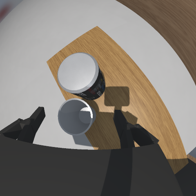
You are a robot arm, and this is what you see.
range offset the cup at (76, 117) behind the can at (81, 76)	3 inches
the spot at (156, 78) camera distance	9 inches
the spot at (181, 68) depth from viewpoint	9 inches
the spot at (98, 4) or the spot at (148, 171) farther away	The spot at (98, 4)
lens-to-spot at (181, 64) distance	9 inches
